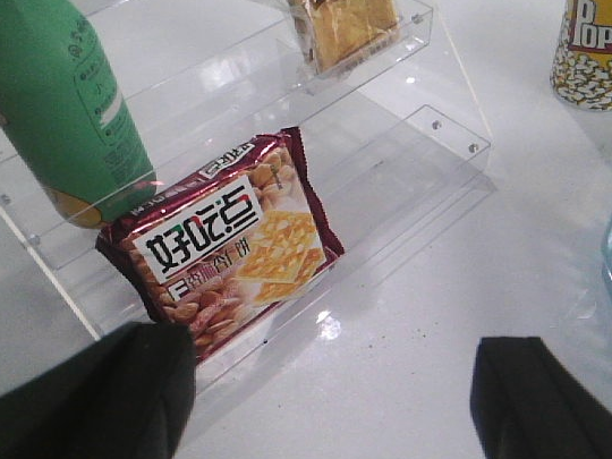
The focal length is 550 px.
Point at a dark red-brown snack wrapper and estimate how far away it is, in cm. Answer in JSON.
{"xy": [234, 241], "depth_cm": 36.1}
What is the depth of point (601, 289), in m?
0.431
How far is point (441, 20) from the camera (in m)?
0.660
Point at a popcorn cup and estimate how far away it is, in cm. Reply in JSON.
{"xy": [604, 26], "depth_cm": 48.4}
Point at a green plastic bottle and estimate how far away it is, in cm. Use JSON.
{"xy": [48, 84], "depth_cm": 27.6}
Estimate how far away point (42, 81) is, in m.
0.274
